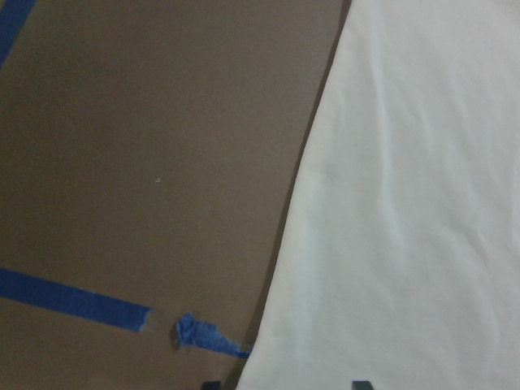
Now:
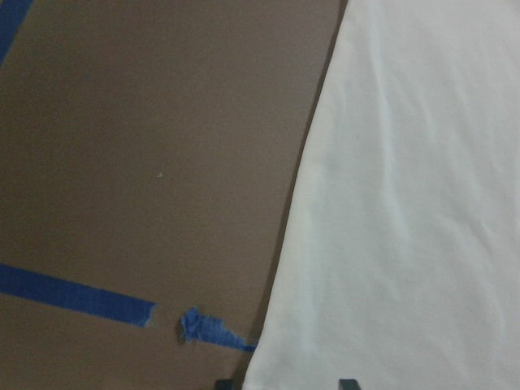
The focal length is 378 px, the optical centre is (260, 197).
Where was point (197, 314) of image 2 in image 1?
[192, 319]
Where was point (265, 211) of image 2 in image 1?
[262, 218]
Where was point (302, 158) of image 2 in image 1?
[300, 166]
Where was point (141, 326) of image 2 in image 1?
[136, 331]
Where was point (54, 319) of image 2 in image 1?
[48, 323]
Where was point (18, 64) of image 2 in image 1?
[18, 66]
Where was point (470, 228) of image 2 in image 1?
[465, 238]
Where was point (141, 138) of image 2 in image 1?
[140, 143]
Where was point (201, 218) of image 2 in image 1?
[198, 224]
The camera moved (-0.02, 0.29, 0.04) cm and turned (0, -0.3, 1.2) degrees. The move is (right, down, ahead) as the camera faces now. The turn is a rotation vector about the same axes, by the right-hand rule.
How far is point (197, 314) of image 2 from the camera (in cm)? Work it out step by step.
Match in image 1: (192, 319)
Lens distortion: small
Corrected for the turn = (192, 319) rotated by (0, 0.3, -1.2) degrees = (197, 320)
Parallax in y = 320 − 314 = 6 px, too small to triangulate
Depth ≈ 15.6 cm
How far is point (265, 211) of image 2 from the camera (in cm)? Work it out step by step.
Match in image 1: (262, 218)
Lens distortion: small
Corrected for the turn = (262, 218) rotated by (0, 0.3, -1.2) degrees = (264, 218)
Parallax in y = 218 − 211 = 7 px, too small to triangulate
Depth ≈ 17.2 cm
